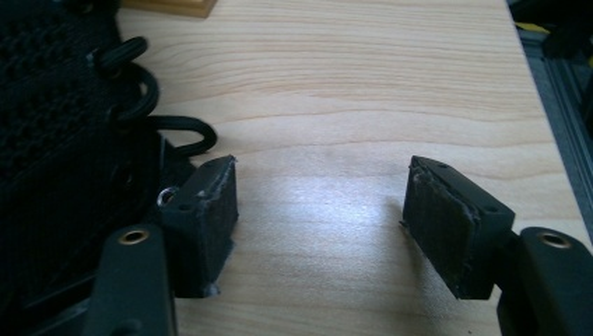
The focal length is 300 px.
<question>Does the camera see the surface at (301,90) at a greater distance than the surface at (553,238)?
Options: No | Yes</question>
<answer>Yes</answer>
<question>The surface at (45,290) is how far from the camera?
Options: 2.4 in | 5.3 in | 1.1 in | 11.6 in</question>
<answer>2.4 in</answer>
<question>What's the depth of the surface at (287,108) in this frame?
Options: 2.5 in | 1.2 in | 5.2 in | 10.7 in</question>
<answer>5.2 in</answer>
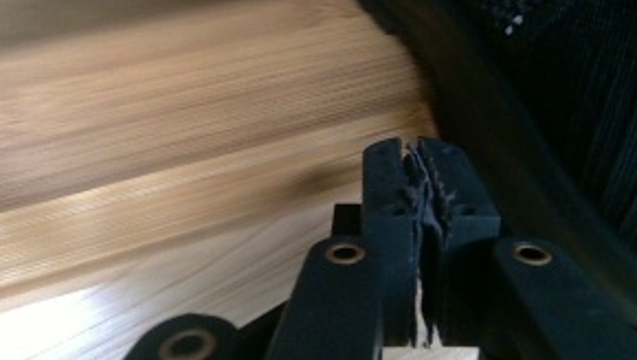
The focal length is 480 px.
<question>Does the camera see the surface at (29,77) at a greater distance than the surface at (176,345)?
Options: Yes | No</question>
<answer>Yes</answer>
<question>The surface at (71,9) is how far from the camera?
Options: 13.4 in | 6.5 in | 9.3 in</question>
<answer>6.5 in</answer>
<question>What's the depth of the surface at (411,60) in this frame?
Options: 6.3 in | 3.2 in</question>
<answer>6.3 in</answer>
